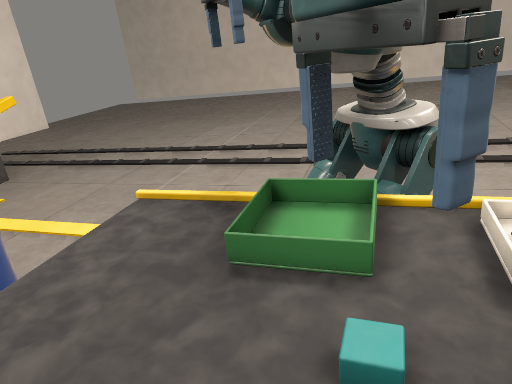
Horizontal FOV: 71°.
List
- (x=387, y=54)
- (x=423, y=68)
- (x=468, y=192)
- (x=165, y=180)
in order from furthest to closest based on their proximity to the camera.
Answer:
(x=423, y=68)
(x=165, y=180)
(x=387, y=54)
(x=468, y=192)

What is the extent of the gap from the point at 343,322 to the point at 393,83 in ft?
2.28

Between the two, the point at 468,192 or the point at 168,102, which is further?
the point at 168,102

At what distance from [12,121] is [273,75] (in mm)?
5838

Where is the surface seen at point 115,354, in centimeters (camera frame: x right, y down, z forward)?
(-14.3, 16.5, 36.7)

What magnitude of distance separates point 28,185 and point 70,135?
2.83 meters

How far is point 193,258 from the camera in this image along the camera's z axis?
20.65 inches

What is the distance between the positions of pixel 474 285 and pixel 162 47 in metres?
10.74

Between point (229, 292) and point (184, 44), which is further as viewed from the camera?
point (184, 44)

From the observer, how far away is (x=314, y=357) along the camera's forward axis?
0.34m

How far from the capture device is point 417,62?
26.744 feet

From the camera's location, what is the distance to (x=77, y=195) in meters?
3.18

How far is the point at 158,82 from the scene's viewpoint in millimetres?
10384

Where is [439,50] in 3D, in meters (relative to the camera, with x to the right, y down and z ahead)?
(4.030, -3.108, 7.931)

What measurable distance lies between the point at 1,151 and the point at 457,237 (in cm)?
655.1

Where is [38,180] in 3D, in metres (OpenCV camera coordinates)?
(-2.271, -0.120, 3.772)

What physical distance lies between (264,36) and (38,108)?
5.35 metres

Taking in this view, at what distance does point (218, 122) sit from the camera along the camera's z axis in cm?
575.3

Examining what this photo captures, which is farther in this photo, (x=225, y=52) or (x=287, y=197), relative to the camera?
(x=225, y=52)

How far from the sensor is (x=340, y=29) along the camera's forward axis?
20.9 cm

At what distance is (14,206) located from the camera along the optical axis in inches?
121.87

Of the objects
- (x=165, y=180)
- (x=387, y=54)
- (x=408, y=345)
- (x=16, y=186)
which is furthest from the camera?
(x=16, y=186)

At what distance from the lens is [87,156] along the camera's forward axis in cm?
455.1
